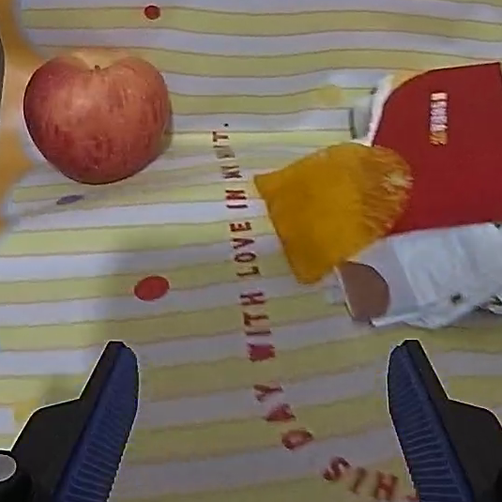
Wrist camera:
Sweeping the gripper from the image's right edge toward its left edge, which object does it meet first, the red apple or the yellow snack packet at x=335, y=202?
The yellow snack packet
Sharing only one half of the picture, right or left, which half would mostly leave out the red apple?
Right
